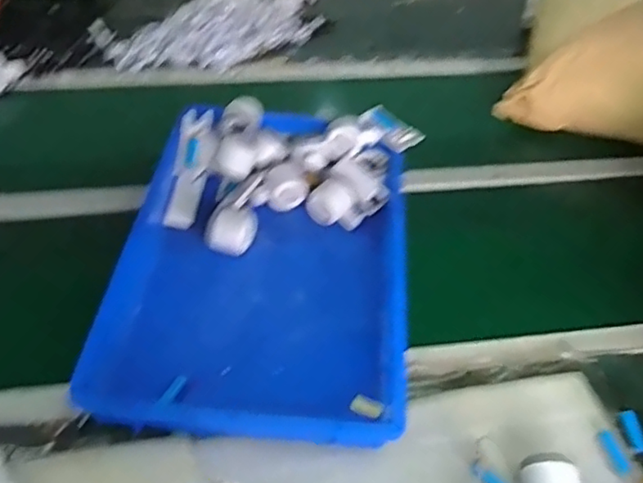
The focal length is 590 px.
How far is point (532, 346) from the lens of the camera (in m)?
0.787

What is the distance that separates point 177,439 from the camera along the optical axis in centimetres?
67.3

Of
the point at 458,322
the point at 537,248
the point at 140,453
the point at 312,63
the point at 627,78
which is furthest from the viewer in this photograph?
the point at 312,63

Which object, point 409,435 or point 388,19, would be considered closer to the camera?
point 409,435

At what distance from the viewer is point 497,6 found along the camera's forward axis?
132.1 cm

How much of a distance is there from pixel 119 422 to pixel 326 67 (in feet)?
2.666

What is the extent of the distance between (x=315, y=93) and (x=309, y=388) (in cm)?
65.4

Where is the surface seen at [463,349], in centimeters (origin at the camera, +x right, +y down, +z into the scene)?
(18.5, 14.2, 77.6)

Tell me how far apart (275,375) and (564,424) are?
0.352 meters

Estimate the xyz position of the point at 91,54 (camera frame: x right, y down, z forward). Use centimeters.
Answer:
(-46.0, -37.3, 118.7)

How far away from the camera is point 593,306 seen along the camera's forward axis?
0.839 meters

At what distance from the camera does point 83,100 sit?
1.125 meters

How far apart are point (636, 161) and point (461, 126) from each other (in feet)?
1.023

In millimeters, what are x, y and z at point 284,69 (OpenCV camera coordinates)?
(-75, -347, 1199)

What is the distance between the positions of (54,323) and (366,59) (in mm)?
801

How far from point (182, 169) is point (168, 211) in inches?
3.08

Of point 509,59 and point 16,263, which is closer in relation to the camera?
point 16,263

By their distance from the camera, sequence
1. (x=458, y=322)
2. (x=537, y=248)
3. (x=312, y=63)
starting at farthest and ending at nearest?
1. (x=312, y=63)
2. (x=537, y=248)
3. (x=458, y=322)

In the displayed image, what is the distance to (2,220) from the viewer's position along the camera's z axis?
2.958 feet

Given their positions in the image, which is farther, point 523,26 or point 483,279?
point 523,26

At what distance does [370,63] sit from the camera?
48.46 inches

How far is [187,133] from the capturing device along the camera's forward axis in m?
0.929

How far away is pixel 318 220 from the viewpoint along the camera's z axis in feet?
2.945
